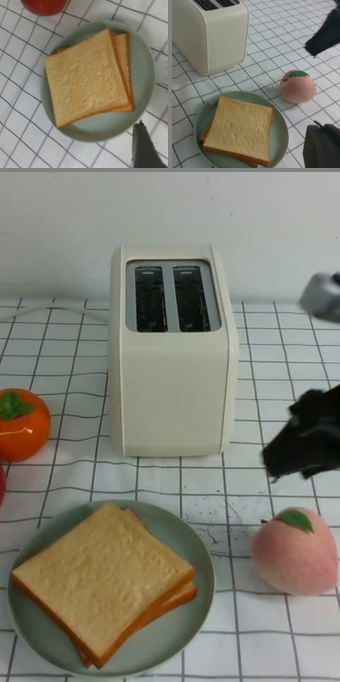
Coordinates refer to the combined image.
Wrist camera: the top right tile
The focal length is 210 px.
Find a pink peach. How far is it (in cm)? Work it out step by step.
Location: (297, 86)
Edges: (286, 73), (306, 101)
Apparent size = sqrt((306 - 286)^2 + (101 - 73)^2) = 34 px
Real size: about 7.6 cm
Distance from the camera = focal length * real size / apparent size = 210 * 7.6 / 34 = 46.9 cm
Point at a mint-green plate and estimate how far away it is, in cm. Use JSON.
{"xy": [281, 137], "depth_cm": 41.5}
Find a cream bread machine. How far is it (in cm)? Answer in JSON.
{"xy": [209, 42], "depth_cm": 41.3}
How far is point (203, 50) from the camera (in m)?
0.43
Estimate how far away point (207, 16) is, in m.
0.39
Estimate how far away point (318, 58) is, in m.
0.63
